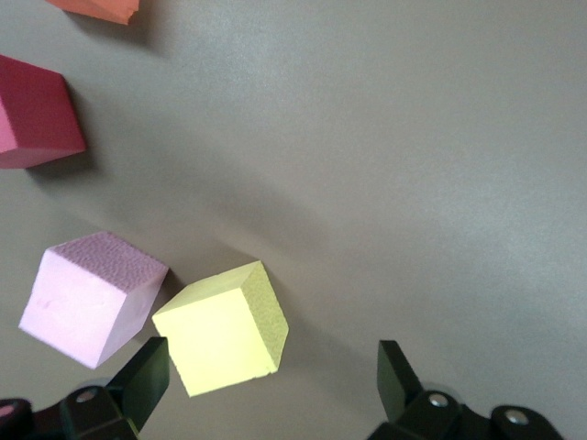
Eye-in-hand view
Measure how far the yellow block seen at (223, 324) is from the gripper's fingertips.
65 millimeters.
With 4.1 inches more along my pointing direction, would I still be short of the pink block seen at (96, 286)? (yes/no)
No.
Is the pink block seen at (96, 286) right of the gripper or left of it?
Left.
